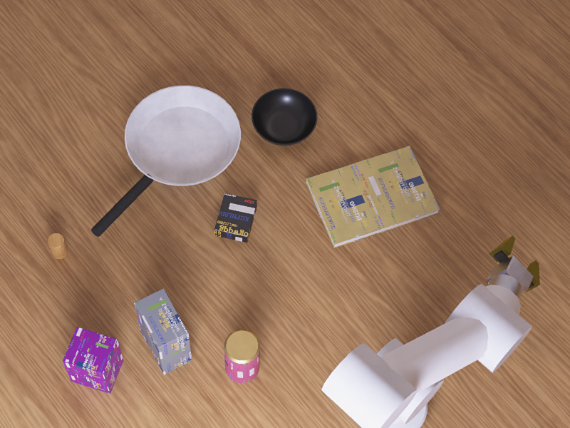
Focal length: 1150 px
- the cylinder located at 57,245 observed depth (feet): 7.4
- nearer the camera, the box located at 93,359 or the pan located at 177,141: box
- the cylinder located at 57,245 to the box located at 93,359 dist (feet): 0.9
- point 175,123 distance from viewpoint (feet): 8.0
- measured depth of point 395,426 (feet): 7.0
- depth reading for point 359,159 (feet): 7.9
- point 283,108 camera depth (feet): 8.1
